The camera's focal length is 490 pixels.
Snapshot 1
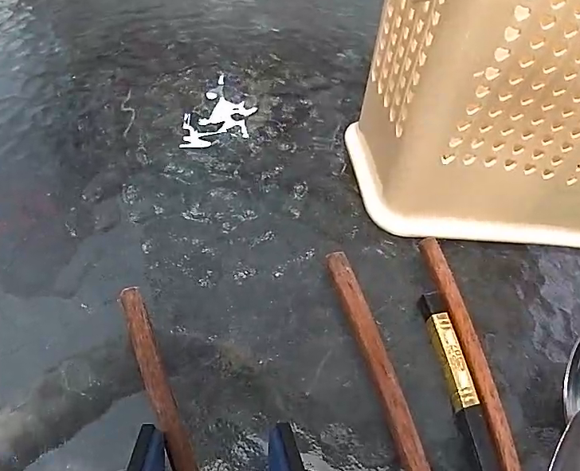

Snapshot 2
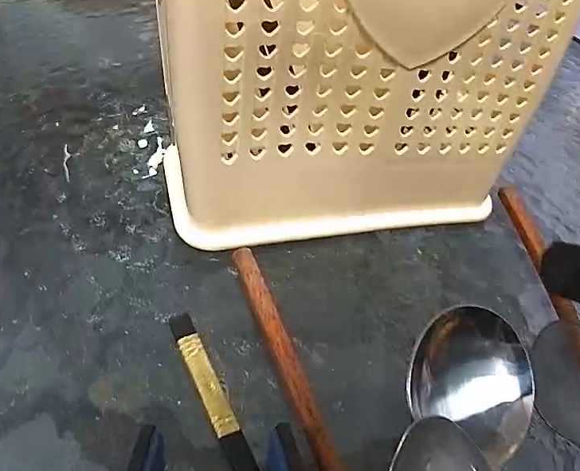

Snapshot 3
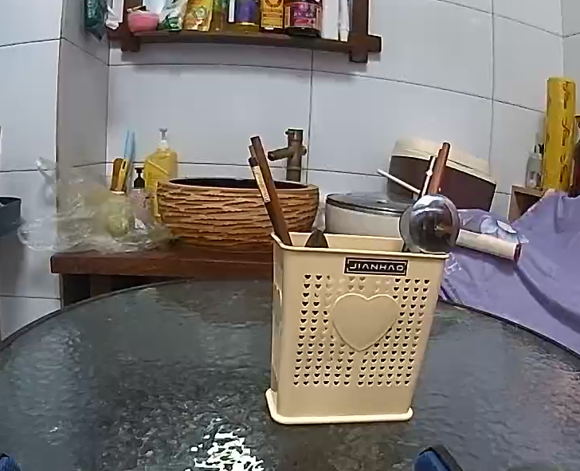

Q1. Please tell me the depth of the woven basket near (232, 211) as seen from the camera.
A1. Roughly 1017 millimetres

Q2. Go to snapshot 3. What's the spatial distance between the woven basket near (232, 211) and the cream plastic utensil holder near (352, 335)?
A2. Roughly 657 millimetres

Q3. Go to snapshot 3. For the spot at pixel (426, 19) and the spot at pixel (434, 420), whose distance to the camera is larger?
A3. The spot at pixel (426, 19)

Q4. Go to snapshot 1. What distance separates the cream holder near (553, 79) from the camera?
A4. Roughly 129 millimetres

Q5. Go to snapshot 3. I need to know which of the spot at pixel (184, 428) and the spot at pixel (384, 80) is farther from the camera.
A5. The spot at pixel (384, 80)

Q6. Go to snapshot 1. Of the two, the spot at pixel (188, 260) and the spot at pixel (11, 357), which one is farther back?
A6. The spot at pixel (188, 260)

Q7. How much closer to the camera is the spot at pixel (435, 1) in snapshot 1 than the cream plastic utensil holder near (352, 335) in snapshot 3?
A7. 269 millimetres

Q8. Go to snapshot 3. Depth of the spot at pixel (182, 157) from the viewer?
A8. Roughly 1412 millimetres

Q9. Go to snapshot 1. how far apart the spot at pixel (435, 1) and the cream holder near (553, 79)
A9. Roughly 42 millimetres

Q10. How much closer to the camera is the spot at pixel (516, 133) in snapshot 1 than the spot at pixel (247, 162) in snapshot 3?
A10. 1284 millimetres

